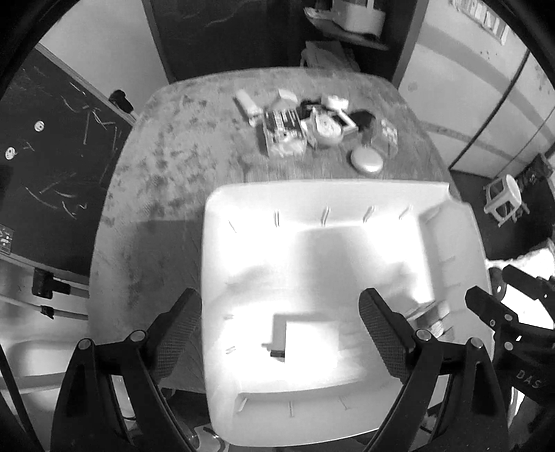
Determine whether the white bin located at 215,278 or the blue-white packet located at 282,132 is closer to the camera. white bin
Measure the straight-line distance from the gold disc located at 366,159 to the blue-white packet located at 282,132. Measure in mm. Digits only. 130
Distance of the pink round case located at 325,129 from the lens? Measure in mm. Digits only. 281
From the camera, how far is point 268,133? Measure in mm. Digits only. 285
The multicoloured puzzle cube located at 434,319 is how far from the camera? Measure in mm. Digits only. 166
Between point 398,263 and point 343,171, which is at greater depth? point 343,171
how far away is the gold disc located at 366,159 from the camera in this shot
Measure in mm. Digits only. 287
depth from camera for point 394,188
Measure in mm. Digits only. 198
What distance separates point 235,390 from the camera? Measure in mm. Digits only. 183
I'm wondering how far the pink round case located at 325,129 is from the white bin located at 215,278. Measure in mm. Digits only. 249
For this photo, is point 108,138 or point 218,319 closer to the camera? point 218,319
